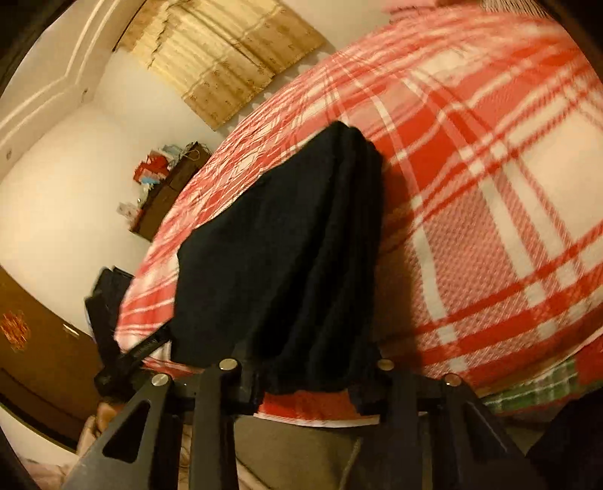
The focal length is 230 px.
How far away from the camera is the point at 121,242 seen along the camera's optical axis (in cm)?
187.4

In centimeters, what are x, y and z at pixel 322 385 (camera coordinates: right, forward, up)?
(0.8, 8.9, -5.4)

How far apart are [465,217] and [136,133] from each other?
358.0 centimetres

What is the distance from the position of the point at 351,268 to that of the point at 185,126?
119.96 inches

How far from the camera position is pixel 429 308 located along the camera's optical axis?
3.25 inches

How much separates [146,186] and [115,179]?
0.538 m

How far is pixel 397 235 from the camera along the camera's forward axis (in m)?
0.107

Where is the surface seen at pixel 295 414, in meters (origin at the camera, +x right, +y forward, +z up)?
(-0.007, 0.153, -0.122)

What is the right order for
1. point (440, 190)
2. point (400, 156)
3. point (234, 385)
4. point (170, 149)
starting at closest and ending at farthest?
point (234, 385) → point (440, 190) → point (400, 156) → point (170, 149)

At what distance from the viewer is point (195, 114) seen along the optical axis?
210.5cm

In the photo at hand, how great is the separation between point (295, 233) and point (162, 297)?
1.246ft

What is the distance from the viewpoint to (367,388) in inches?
2.77

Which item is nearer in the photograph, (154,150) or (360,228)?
(360,228)

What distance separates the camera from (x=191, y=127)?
2233 millimetres

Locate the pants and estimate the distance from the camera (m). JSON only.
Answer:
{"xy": [294, 245], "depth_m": 0.116}

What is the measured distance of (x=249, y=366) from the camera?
3.19 inches

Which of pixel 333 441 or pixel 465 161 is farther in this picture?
pixel 333 441

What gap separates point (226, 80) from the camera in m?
1.748
